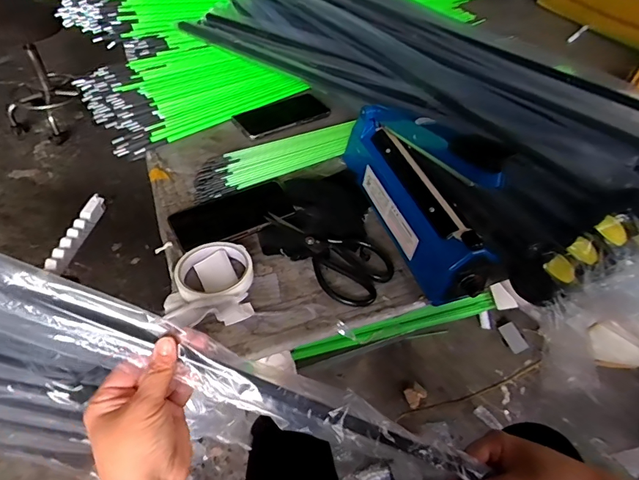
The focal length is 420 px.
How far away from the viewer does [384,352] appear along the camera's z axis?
1215 mm

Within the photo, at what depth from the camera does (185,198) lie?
1.957ft

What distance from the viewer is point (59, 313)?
320 mm

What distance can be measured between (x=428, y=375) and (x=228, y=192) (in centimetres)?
87.1

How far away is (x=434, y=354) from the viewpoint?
123.9 cm

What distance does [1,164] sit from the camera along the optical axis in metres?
1.684

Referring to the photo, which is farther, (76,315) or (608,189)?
(608,189)

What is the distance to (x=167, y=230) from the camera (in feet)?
1.811

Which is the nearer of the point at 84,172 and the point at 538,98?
the point at 538,98

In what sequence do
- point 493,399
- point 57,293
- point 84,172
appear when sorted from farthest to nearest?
point 84,172, point 493,399, point 57,293

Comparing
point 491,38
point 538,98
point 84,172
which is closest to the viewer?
point 538,98

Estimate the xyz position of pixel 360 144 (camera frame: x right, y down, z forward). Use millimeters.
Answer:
(60, -139, 615)

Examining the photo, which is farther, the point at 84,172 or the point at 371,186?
the point at 84,172

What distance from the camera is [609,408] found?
1.069 m

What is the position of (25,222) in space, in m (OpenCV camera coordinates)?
(-1.064, -0.065, 1.533)

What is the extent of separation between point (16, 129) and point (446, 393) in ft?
6.464

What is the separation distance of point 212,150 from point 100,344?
1.360 feet

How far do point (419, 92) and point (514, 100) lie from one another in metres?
0.133

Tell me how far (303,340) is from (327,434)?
12.7 cm

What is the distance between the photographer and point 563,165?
49.7cm

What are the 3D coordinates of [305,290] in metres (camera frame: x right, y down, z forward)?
(-0.017, 0.059, 0.502)

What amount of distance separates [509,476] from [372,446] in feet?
0.392

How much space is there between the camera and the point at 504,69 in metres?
0.609
